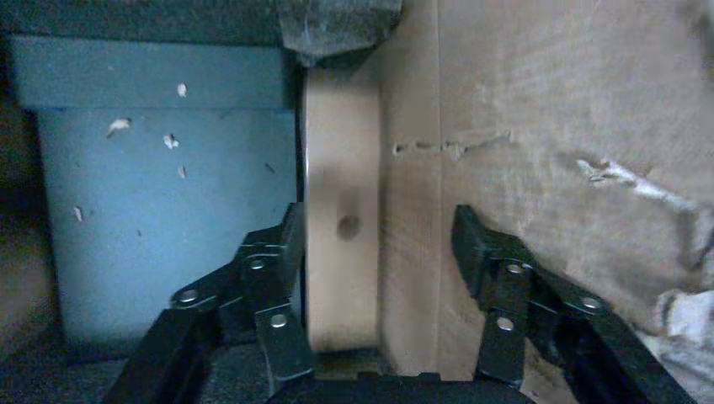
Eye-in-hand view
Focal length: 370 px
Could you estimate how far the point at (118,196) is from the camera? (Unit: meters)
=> approximately 0.235 m
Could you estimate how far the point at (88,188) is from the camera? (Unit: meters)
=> approximately 0.231 m
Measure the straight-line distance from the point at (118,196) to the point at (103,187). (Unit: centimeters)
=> approximately 1.0 cm
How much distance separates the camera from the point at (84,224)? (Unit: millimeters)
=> approximately 234 mm
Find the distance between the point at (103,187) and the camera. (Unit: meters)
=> approximately 0.232 m
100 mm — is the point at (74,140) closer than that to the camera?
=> no
